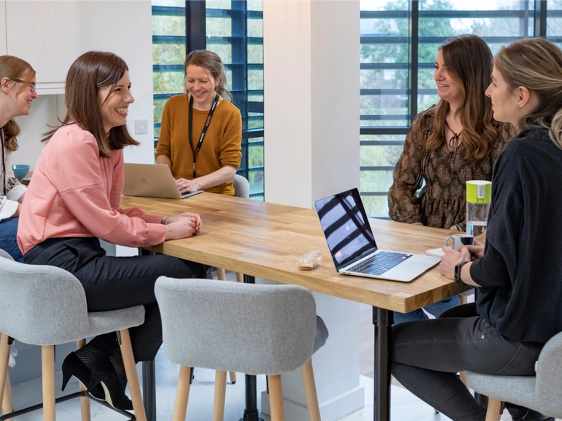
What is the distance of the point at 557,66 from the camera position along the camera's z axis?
1.82 m

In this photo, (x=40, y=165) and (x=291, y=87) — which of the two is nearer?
(x=40, y=165)

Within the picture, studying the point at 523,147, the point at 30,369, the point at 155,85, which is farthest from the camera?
the point at 155,85

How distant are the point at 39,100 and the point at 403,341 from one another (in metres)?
3.23

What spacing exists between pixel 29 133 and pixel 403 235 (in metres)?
2.87

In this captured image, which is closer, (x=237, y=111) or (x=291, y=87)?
(x=291, y=87)

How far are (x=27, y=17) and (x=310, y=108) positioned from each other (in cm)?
211

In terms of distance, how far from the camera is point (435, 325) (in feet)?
6.62

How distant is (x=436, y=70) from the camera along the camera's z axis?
2.69 m

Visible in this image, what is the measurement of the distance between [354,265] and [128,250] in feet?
9.41

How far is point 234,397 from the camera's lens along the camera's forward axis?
128 inches

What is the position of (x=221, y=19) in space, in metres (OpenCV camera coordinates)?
(-0.44, -1.41, 5.30)

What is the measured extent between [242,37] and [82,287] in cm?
362

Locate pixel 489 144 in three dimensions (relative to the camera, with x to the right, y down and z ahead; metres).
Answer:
(0.77, -0.24, 2.65)

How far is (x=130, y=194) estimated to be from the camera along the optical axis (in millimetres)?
3123

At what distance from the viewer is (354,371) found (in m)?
3.05

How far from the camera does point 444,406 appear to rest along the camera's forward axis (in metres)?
2.03

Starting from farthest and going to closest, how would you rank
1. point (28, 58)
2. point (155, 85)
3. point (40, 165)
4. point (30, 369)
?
point (155, 85), point (28, 58), point (30, 369), point (40, 165)

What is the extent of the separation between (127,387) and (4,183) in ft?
3.72

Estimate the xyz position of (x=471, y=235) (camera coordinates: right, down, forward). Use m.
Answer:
(0.58, 0.08, 2.17)

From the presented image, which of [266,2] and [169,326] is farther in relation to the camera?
[266,2]

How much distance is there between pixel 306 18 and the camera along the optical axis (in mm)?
2733

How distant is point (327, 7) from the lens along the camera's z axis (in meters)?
2.75
